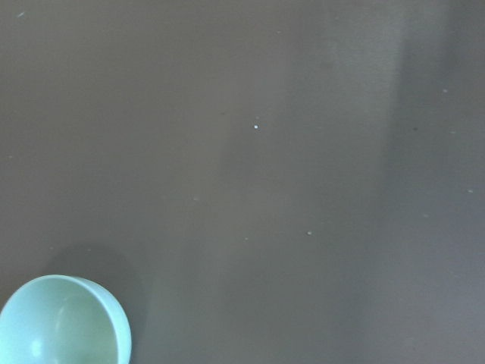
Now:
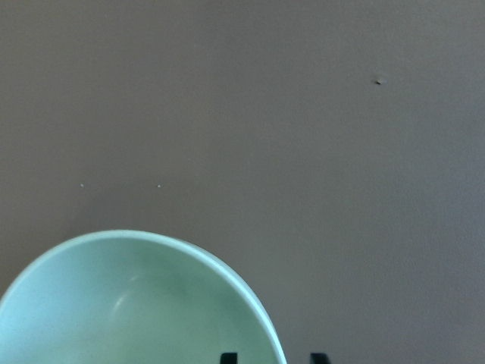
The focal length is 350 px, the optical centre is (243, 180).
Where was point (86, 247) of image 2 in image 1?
[41, 282]
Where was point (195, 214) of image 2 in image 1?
[104, 265]
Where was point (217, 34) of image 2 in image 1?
[119, 171]
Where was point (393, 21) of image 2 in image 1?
[200, 168]
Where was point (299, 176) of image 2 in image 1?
[155, 246]
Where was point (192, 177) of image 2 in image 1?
[104, 245]
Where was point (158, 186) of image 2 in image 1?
[87, 249]
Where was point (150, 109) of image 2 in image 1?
[85, 209]
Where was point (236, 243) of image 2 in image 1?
[123, 281]
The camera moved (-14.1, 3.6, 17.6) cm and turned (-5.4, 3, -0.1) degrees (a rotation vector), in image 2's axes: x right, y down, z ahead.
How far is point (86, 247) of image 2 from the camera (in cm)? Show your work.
Same point in image 1: (41, 282)
Lens distortion: small
Corrected for the turn = (41, 282) rotated by (5.4, -3, 0.1) degrees = (21, 249)
Parallax in x = 21 - 86 = -65 px
Pixels from centre = 21 - 243 = -222 px
Depth = (focal length * move right - pixels from centre * move ahead) / parallax = (350 * (-14.1) - (-222) * 17.6) / (-65) = (-4935 - (-3907.2)) / (-65) = -1027.8 / (-65) = 15.8 cm
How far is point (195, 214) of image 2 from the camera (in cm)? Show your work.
Same point in image 1: (104, 265)
Lens distortion: small
Corrected for the turn = (104, 265) rotated by (5.4, -3, 0.1) degrees = (85, 232)
Parallax in x = 85 - 195 = -110 px
Pixels from centre = 85 - 243 = -158 px
Depth = (focal length * move right - pixels from centre * move ahead) / parallax = (350 * (-14.1) - (-158) * 17.6) / (-110) = (-4935 - (-2780.8)) / (-110) = -2154.2 / (-110) = 19.6 cm
